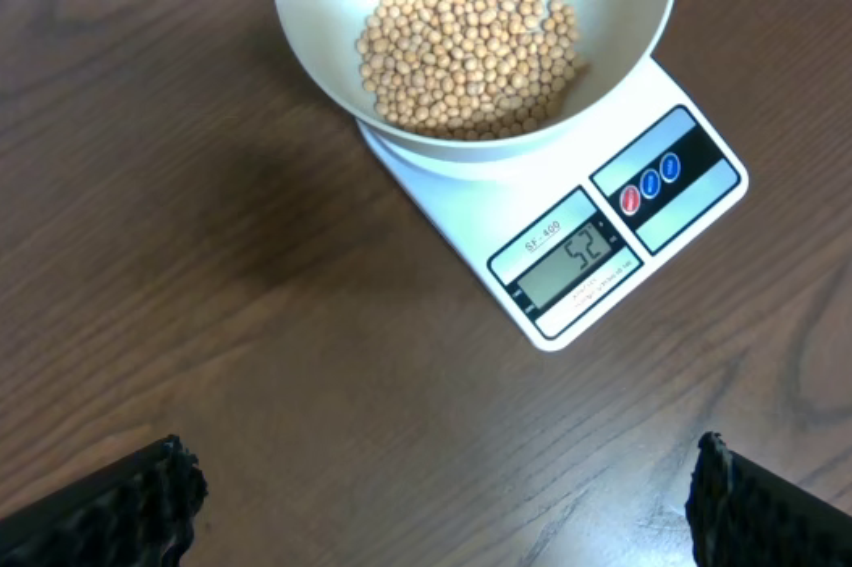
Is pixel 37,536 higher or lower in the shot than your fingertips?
In the shot, pixel 37,536 appears lower than the fingertips.
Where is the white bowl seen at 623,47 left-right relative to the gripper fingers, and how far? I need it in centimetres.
For the fingers to line up with the white bowl seen at 623,47, the hand should shift 8 cm right.
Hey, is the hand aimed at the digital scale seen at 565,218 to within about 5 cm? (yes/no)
no
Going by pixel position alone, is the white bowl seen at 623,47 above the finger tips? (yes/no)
Yes.
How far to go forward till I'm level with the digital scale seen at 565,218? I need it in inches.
The forward offset of the digital scale seen at 565,218 from the gripper's fingertips along the approach axis is 8 in.
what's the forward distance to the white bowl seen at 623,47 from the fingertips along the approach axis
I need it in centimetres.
Looking down the gripper's axis, the fingertips are behind the white bowl seen at 623,47 by 19 cm.
